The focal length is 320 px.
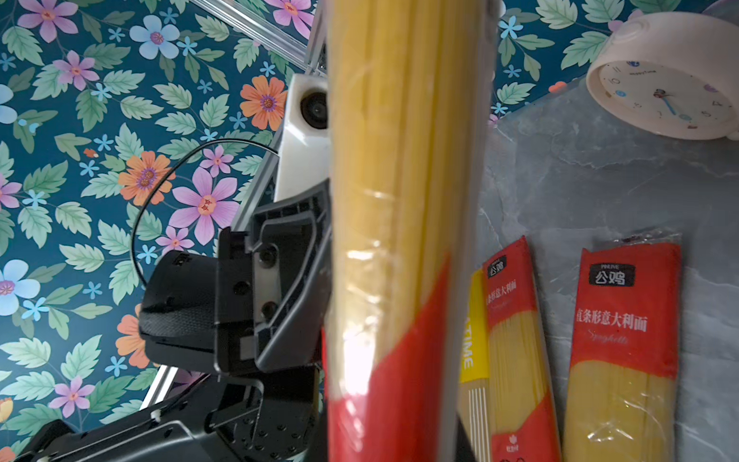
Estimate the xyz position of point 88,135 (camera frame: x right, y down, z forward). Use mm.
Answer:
(-537, -173, 628)

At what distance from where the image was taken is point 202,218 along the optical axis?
2.257ft

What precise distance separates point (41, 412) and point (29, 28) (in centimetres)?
64.7

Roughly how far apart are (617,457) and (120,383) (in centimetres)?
77.4

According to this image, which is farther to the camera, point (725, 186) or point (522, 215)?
point (522, 215)

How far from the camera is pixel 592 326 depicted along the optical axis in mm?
294

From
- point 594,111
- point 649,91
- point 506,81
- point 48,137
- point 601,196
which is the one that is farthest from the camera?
point 48,137

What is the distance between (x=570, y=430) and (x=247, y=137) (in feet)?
2.375

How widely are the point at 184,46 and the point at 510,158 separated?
2.310 feet

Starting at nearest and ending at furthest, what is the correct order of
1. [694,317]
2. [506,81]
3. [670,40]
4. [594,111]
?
[670,40] → [694,317] → [594,111] → [506,81]

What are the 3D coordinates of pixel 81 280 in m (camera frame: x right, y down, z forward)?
(-0.532, 0.084, 0.624)

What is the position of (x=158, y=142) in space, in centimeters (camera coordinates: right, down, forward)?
(-43.0, -17.3, 66.4)

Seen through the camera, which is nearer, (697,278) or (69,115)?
(697,278)

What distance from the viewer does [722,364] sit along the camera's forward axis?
225 millimetres

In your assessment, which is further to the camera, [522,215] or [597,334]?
[522,215]

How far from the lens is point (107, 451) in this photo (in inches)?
10.10

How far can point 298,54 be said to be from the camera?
0.721 meters

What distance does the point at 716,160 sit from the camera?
26.8 centimetres

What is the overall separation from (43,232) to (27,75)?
0.271 m

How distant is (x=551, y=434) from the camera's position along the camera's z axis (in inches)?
11.71

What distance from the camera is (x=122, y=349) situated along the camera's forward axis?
0.642m

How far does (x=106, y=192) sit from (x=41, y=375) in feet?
1.036

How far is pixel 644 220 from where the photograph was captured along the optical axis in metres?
0.309
